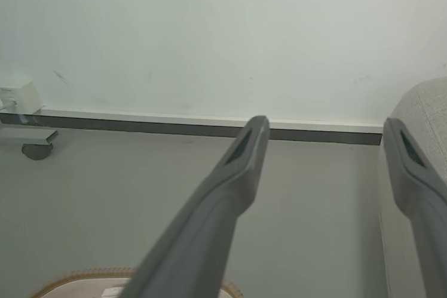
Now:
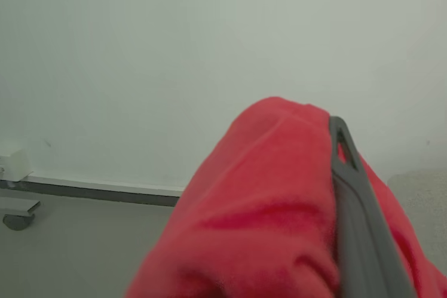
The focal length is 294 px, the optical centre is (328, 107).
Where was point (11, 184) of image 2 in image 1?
[23, 118]
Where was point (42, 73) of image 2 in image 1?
out of view
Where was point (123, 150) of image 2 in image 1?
[136, 78]
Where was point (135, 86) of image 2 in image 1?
[145, 7]
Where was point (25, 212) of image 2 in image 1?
[43, 141]
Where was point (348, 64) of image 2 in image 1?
out of view
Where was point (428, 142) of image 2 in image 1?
[445, 63]
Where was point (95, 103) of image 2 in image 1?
[104, 28]
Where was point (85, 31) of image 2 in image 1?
out of view
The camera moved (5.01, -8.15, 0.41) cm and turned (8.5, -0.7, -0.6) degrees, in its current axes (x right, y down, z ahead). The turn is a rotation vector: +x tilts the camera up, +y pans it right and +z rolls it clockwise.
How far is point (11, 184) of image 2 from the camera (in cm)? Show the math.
Match in image 1: (23, 118)
Lens distortion: too large to triangulate
Estimated depth ≈ 81.2 cm
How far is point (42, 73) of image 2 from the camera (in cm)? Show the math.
Match in image 1: out of view, so can't triangulate
Estimated depth ≈ 70.7 cm
